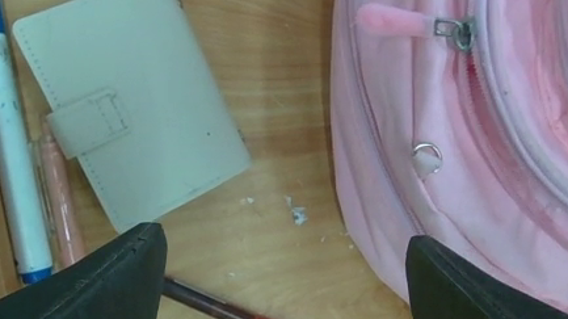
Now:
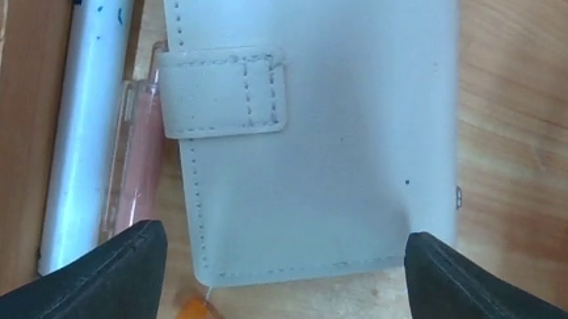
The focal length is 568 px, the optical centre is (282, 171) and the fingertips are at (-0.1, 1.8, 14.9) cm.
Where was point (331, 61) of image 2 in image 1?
[141, 85]
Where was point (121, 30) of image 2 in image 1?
[18, 113]
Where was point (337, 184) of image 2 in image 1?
[172, 148]
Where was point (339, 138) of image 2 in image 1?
[162, 123]
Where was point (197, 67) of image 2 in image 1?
[72, 113]
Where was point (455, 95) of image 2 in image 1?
[215, 83]
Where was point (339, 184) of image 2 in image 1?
[172, 148]
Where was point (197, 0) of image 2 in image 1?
[58, 79]
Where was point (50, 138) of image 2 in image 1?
out of view
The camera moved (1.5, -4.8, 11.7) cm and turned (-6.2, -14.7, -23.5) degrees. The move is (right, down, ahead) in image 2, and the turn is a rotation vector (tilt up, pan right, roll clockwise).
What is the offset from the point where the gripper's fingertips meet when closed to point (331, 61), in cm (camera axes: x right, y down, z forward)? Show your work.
Match in image 1: (141, 85)
Lens distortion: small
With the camera's turn undone = (141, 85) rotated by (6.2, 14.7, 23.5) degrees = (342, 5)
Disparity in y = 5 - 61 = -56 px
Pixels from centre = 5 - 171 = -166 px
Depth = (focal length * move down - pixels from centre * move ahead) / disparity = (568 * (-4.8) - (-166) * 11.7) / (-56) = (-2726.4 - (-1942.2)) / (-56) = -784.2 / (-56) = 14.0 cm
Right of the camera = (x - centre x) * depth / focal length = (331 - 282) * 14.0 / 568 = 1.2 cm
Down from the camera = (y - centre y) * depth / focal length = (61 - 171) * 14.0 / 568 = -2.7 cm
From the fingertips = (right, down, depth) - fingertips = (1.2, -2.7, 14.0) - (-0.1, 1.8, 14.9) = (1.3, -4.5, -0.9) cm
Is that point where the fingertips would close? no
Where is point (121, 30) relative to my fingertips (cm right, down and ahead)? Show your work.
Match in image 1: (18, 113)
Lens distortion: small
With the camera's turn undone = (18, 113) rotated by (6.2, 14.7, 23.5) degrees = (225, -10)
Disparity in x = 225 - 121 = 104 px
Pixels from centre = 225 - 282 = -57 px
Depth = (focal length * move right - pixels from centre * move ahead) / disparity = (568 * 1.5 - (-57) * 11.7) / 104 = (852 - (-666.9)) / 104 = 1518.9 / 104 = 14.6 cm
Right of the camera = (x - centre x) * depth / focal length = (121 - 282) * 14.6 / 568 = -4.1 cm
Down from the camera = (y - centre y) * depth / focal length = (30 - 171) * 14.6 / 568 = -3.6 cm
From the fingertips = (right, down, depth) - fingertips = (-4.1, -3.6, 14.6) - (-0.1, 1.8, 14.9) = (-4.0, -5.4, -0.3) cm
Is that point where the fingertips would close? no
